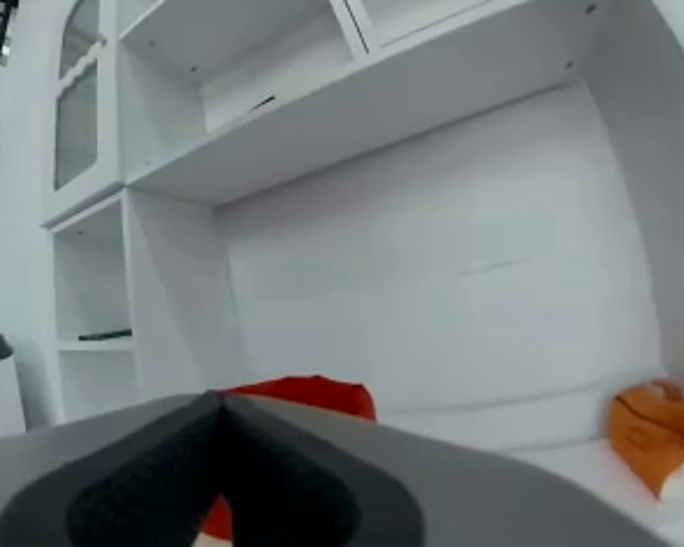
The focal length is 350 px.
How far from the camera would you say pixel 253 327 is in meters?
0.628

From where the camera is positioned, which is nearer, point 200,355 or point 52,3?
point 200,355

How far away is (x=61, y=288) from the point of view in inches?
21.03

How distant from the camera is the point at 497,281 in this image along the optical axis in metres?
0.499

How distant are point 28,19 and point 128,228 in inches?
88.00

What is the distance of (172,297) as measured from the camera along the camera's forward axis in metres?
0.507

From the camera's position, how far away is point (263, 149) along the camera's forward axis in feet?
1.460

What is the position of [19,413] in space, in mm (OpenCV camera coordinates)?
(-972, 511, 796)

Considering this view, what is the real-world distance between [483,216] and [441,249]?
0.073 m

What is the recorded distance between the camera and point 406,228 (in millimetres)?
538

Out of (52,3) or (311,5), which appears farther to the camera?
(52,3)

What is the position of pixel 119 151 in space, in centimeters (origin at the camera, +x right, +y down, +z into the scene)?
(-33.5, -18.4, 44.0)

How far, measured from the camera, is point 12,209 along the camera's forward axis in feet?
3.584

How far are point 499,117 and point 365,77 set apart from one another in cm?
24.7

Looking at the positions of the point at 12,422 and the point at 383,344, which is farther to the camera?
the point at 12,422

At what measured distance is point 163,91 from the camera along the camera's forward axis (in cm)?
54.6

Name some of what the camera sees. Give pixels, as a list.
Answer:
- bucket (295, 397)

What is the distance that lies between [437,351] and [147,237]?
462mm
